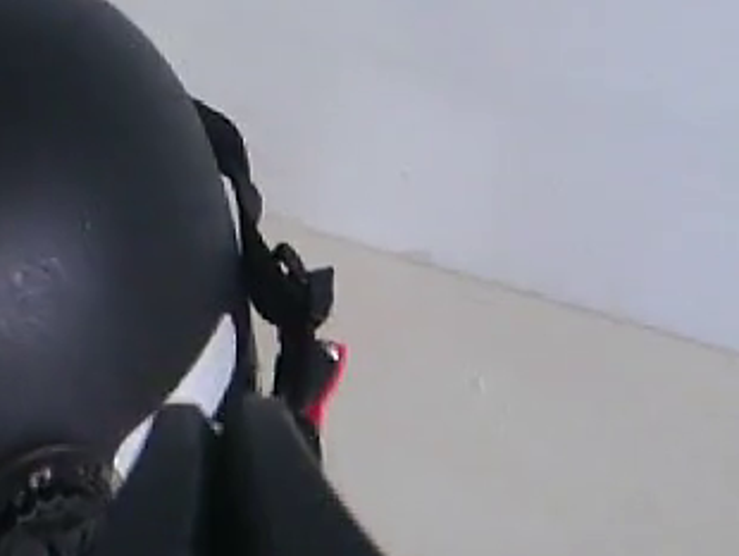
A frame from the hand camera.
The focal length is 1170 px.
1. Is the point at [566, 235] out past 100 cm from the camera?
no
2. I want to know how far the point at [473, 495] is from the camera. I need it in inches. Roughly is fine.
27 in
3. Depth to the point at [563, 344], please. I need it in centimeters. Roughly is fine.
78 cm
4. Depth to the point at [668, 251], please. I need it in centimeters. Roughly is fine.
76 cm
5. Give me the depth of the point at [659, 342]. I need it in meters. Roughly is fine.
0.78 m
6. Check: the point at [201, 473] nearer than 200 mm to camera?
yes
